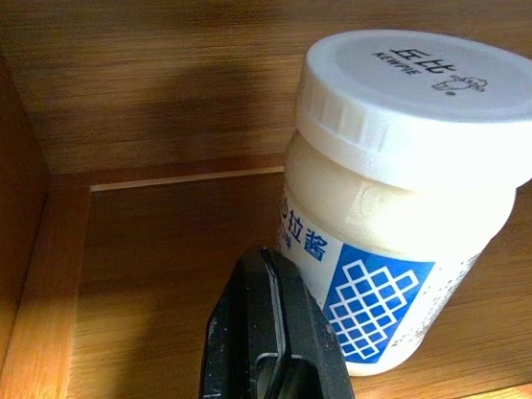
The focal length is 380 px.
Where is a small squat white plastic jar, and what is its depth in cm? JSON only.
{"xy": [416, 143], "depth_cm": 6.7}
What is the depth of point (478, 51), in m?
0.093
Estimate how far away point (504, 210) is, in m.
0.083
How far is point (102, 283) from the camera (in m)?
0.170
